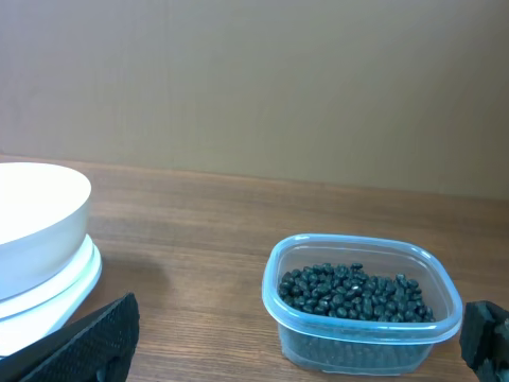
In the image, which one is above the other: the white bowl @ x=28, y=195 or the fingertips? In the image, the white bowl @ x=28, y=195 is above the fingertips.
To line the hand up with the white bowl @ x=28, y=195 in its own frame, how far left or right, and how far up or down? Move the gripper 29.2 centimetres left and 8.1 centimetres down.
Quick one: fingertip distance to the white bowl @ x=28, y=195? It measures 39.1 centimetres.
